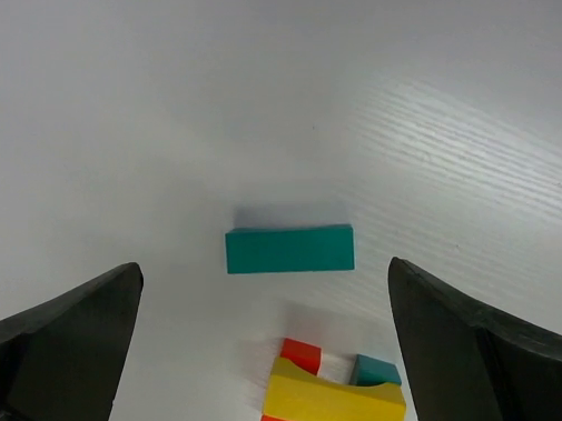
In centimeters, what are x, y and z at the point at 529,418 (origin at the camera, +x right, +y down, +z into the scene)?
(3.8, 3.2, 6.6)

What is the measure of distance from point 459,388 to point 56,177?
0.28 metres

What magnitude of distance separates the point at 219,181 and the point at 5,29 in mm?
174

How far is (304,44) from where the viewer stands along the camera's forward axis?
0.27 metres

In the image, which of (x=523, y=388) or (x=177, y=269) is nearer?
(x=523, y=388)

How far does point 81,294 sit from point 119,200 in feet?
0.61

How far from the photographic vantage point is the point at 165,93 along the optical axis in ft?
0.91

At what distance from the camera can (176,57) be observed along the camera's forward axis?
0.906ft

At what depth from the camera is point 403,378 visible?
279 mm

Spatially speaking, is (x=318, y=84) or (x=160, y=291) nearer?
(x=318, y=84)

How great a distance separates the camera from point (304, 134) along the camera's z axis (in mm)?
272

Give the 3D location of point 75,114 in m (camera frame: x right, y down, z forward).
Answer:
(-0.134, -0.062, 0.285)

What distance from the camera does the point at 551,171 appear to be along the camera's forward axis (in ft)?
0.85

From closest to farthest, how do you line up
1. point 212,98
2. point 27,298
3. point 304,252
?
1. point 304,252
2. point 212,98
3. point 27,298

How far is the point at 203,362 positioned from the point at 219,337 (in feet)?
0.07

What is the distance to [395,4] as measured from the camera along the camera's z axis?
261 millimetres

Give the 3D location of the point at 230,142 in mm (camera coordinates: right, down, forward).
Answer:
(-31, -43, 277)

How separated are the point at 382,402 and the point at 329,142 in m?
0.15

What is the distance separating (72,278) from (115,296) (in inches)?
7.66

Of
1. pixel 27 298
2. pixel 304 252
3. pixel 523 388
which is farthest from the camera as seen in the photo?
pixel 27 298

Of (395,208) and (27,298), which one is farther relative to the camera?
(27,298)

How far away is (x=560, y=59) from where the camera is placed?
0.837 feet

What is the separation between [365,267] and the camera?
0.903 feet
